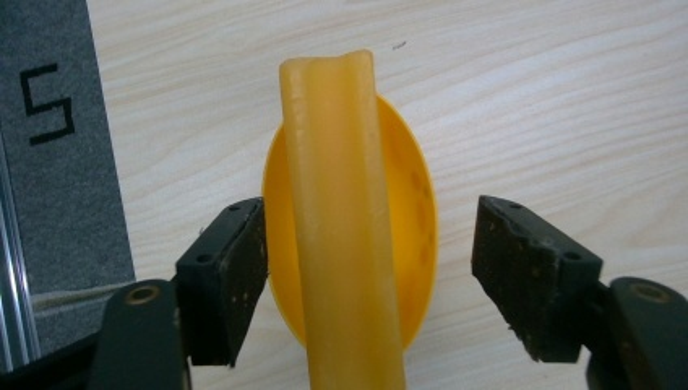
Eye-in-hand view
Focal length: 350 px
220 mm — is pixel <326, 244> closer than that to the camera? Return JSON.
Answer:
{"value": true}
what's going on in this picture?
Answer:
a yellow scoop-like thing with a long handle sits between two black gripper fingers over a pale wood-grain surface, with a dark grey strip on the left.
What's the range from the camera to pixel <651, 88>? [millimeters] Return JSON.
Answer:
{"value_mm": 214}
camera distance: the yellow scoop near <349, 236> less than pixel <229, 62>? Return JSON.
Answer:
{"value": true}
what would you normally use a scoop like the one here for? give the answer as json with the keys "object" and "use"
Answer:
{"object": "scoop", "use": "scooping up and moving loose stuff like grains or powder"}
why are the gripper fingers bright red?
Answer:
they aren't red, the gripper fingers are black.
